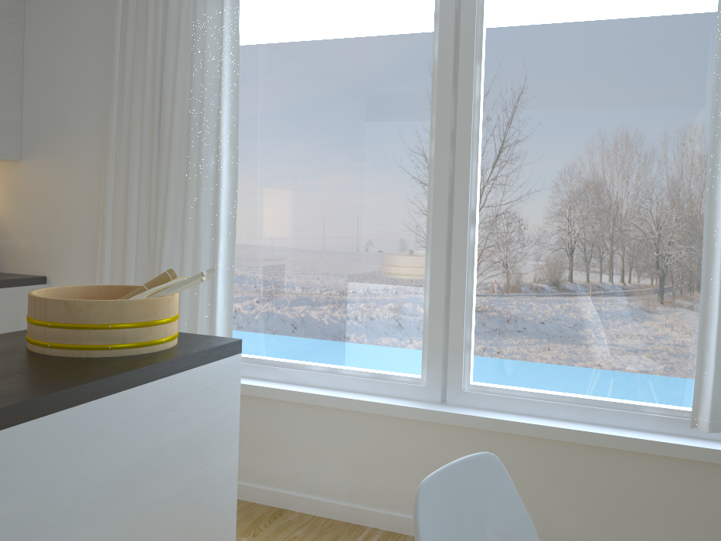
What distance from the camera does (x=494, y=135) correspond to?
2.78 metres

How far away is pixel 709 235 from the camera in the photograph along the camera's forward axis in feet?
7.90

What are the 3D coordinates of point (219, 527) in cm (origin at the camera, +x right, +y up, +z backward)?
(-39, -70, -192)

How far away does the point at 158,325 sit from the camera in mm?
1747

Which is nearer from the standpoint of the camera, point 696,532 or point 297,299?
point 696,532

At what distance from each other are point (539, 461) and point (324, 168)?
59.6 inches

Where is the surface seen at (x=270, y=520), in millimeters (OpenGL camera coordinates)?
(-384, -1069, -2997)

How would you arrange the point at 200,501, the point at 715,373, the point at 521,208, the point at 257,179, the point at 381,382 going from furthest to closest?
the point at 257,179
the point at 381,382
the point at 521,208
the point at 715,373
the point at 200,501

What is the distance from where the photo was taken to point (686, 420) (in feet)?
8.37

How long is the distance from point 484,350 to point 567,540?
774mm

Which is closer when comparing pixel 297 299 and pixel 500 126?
pixel 500 126

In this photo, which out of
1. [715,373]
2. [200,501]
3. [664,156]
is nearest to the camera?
[200,501]

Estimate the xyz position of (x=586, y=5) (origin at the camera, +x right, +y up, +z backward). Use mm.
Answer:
(883, 1035, -2614)

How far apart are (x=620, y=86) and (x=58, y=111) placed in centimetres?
272

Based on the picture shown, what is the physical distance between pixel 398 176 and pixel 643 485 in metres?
1.53

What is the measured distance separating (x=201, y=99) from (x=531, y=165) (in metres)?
1.49

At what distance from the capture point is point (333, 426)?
3.01 m

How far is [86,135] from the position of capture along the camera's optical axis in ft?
11.3

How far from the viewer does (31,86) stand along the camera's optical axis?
3.55m

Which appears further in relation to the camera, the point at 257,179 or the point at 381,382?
the point at 257,179

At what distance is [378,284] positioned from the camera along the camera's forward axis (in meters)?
3.00

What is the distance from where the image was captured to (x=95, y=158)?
3.42 meters

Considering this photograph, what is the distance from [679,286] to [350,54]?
1.65 m
